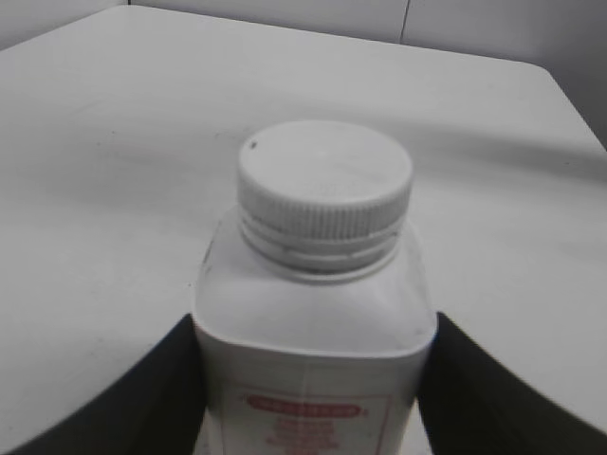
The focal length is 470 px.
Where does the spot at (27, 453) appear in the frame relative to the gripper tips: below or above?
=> In the frame, the spot at (27, 453) is below the gripper tips.
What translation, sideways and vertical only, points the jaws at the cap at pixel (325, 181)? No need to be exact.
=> Go 2 mm right and 47 mm up.
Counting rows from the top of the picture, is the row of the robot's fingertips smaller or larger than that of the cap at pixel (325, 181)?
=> The row number is larger for the robot's fingertips.
